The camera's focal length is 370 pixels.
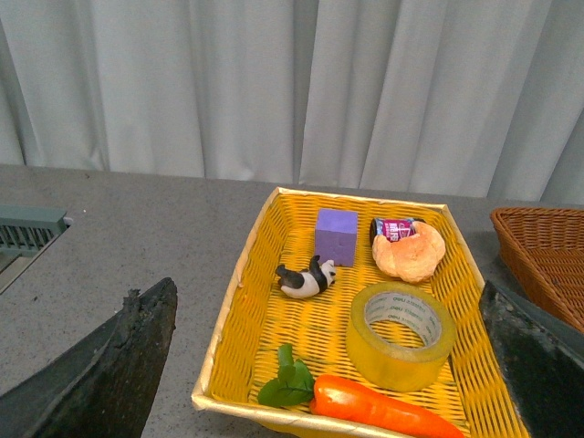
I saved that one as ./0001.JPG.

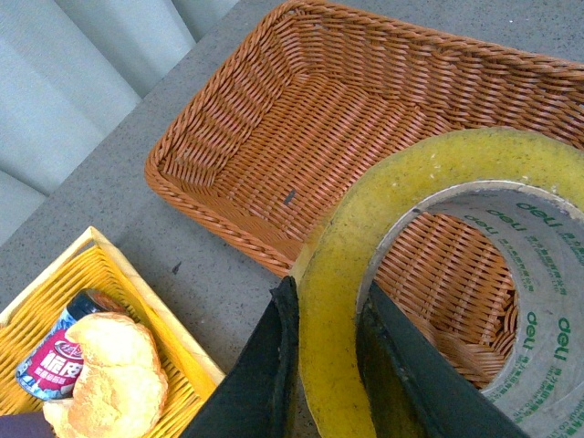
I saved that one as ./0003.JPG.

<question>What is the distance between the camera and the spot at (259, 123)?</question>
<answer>About 14.9 inches.</answer>
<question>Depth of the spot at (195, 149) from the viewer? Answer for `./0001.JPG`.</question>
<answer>The spot at (195, 149) sits about 28.3 inches away.</answer>
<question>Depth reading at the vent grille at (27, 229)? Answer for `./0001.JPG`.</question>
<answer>It's roughly 23.6 inches from the lens.</answer>
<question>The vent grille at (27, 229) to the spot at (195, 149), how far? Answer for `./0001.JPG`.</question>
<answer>Around 12.5 inches.</answer>
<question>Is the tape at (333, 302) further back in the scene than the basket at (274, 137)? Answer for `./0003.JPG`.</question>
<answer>No.</answer>
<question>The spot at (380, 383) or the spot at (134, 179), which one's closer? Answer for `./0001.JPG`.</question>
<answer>That would be the spot at (380, 383).</answer>
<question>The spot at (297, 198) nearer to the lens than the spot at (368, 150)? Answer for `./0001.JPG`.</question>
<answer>Yes.</answer>
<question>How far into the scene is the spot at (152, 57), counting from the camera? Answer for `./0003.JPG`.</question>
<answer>The camera is 18.5 inches from the spot at (152, 57).</answer>
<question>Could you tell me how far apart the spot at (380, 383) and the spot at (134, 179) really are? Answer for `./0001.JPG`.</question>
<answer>About 23.8 inches, straight-line.</answer>
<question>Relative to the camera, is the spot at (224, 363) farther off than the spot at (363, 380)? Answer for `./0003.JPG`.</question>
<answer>Yes.</answer>
